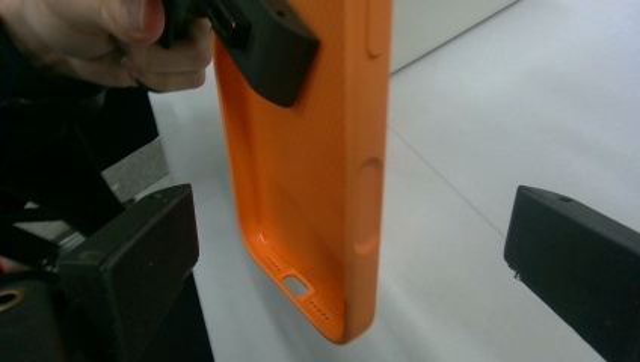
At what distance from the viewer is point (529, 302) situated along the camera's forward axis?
182 millimetres

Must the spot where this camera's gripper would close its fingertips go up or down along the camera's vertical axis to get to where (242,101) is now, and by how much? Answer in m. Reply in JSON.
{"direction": "up", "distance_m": 0.038}

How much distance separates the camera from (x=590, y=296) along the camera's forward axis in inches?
2.60

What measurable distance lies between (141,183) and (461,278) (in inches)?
56.62

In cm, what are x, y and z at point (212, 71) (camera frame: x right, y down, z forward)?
(-13.6, -13.8, 41.3)

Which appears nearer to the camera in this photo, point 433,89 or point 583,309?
point 583,309

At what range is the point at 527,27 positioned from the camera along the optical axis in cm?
30.3

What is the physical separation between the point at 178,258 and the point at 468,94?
0.272 meters

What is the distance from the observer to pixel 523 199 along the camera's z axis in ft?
0.255

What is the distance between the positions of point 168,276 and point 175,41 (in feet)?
0.423

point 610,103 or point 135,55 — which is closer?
point 135,55

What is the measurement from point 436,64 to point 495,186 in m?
0.142

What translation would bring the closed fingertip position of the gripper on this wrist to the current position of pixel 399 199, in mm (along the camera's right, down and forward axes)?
(50, 8, 129)

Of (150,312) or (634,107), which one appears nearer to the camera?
(150,312)

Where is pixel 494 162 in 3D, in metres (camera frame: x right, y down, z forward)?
(0.127, -0.013, 0.237)

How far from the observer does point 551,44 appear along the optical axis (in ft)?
0.928

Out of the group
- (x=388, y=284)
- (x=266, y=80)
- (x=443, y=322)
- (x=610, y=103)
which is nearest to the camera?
(x=266, y=80)

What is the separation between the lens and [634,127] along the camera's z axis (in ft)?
0.725

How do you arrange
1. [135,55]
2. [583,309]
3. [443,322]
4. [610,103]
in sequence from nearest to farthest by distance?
[583,309]
[135,55]
[443,322]
[610,103]

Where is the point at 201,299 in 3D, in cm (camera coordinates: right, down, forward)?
(-8.8, 8.9, 24.3)

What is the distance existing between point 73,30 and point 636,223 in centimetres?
31.4

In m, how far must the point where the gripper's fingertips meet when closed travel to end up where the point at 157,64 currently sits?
0.121

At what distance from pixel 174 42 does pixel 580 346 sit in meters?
0.253

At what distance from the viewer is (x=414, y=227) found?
227mm

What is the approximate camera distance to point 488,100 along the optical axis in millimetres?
269

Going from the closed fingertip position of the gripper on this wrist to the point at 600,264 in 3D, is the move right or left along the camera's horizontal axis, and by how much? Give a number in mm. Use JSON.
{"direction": "right", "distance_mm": 46}

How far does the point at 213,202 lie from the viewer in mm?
294
